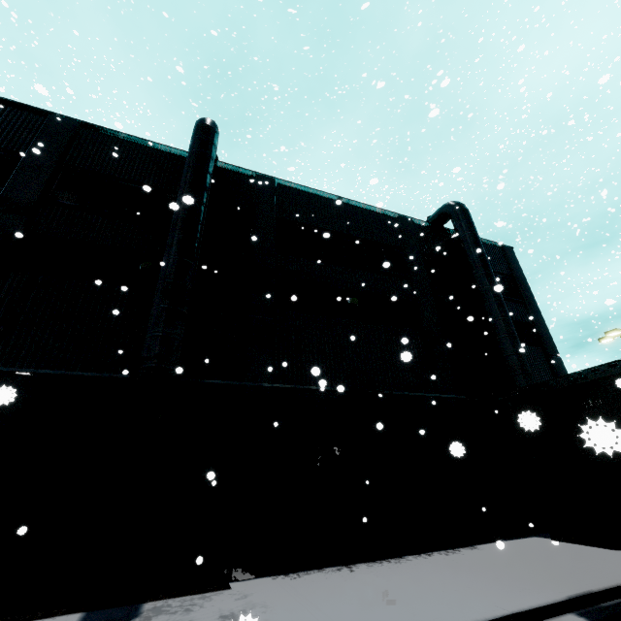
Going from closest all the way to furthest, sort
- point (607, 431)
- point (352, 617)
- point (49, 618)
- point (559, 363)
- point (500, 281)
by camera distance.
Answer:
point (607, 431) → point (352, 617) → point (49, 618) → point (559, 363) → point (500, 281)

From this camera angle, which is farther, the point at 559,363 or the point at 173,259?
the point at 559,363

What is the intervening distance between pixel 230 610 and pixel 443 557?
20.8 feet

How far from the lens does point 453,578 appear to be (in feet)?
23.4

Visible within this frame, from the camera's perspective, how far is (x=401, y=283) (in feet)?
49.5

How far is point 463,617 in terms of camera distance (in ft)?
16.8

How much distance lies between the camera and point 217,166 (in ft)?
46.5

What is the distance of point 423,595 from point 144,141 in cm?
1720

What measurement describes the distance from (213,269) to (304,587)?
383 inches

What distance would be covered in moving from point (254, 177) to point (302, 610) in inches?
596

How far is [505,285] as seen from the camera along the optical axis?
18.6 meters

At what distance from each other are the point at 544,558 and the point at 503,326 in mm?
8224

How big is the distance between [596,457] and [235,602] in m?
7.46

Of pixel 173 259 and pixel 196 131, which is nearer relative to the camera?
pixel 173 259

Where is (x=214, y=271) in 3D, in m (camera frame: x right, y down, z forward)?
(-3.58, -1.47, 11.62)

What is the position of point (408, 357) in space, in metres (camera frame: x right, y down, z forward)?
(1.45, 0.70, 4.61)

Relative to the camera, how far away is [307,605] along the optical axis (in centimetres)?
596

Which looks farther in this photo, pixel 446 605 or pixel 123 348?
pixel 123 348

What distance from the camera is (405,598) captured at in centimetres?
612

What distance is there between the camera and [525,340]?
16656 millimetres

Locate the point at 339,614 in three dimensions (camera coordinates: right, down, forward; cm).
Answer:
(51, 541, 552)

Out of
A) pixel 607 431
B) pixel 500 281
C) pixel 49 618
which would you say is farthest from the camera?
pixel 500 281

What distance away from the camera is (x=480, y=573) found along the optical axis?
7.37 metres
